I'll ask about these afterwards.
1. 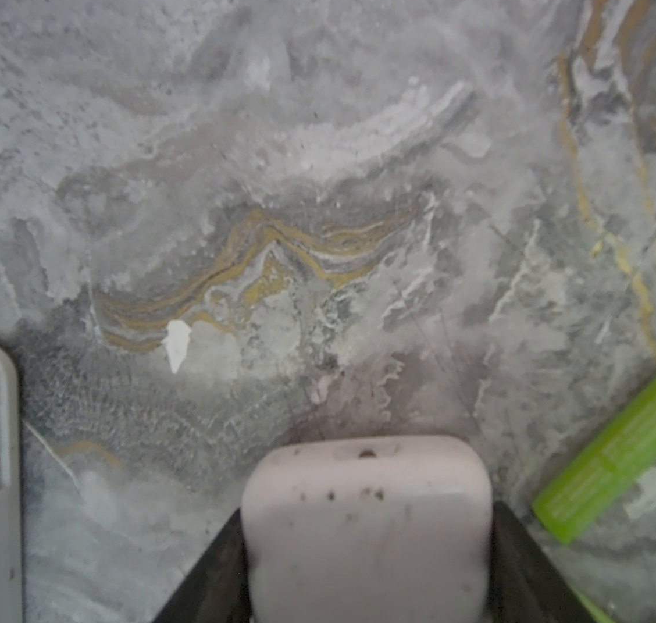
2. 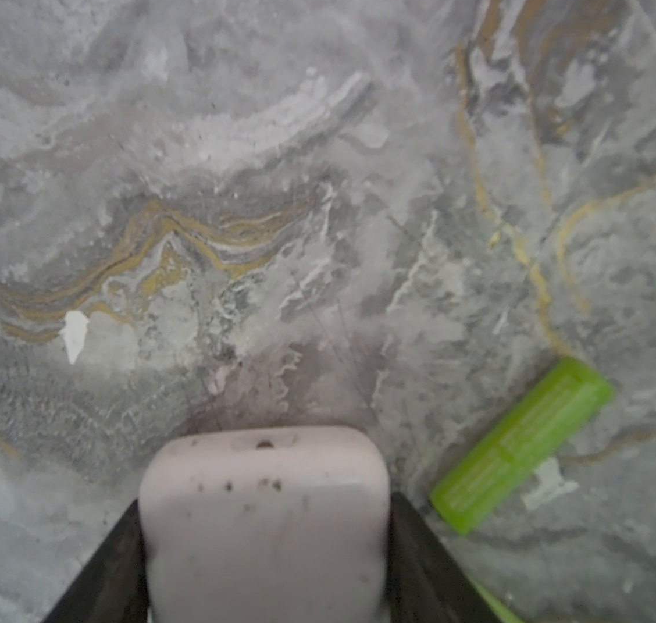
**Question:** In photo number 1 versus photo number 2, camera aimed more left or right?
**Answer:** left

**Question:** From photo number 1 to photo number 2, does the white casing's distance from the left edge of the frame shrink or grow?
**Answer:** shrink

